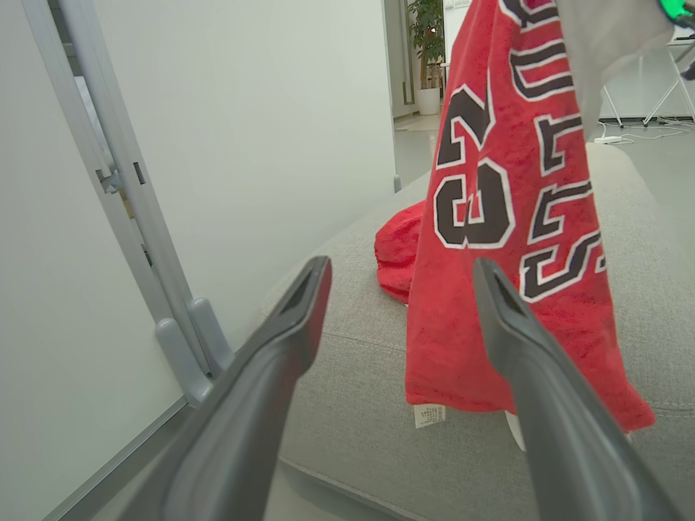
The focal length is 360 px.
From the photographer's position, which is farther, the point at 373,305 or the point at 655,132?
the point at 655,132

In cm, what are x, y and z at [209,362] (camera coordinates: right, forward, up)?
(-25.3, 69.8, -18.9)

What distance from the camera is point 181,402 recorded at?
67.9 centimetres

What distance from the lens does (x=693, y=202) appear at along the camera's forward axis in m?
1.261

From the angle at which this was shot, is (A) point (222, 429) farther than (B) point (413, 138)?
No

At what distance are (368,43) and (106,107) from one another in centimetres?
79.9

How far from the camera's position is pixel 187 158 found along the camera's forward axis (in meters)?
0.624

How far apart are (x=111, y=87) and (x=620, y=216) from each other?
28.92 inches

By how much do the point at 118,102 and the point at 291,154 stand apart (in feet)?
1.198

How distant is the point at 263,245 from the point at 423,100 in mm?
4239

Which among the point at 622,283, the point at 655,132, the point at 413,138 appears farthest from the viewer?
the point at 413,138

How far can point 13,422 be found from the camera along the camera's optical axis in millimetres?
472

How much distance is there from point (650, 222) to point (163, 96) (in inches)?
29.23

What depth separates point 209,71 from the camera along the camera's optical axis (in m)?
0.629

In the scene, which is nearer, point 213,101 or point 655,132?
point 213,101

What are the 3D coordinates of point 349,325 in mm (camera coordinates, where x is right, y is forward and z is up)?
(3, 377, -68)

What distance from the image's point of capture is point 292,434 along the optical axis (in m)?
0.436

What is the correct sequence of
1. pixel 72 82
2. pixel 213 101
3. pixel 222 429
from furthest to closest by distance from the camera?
pixel 213 101 → pixel 72 82 → pixel 222 429

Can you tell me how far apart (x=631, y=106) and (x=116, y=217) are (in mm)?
3210

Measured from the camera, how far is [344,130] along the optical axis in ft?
3.284

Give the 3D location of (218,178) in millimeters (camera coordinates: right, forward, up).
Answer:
(-234, 679, 151)

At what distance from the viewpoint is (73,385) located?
0.527 m

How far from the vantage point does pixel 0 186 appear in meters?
0.435
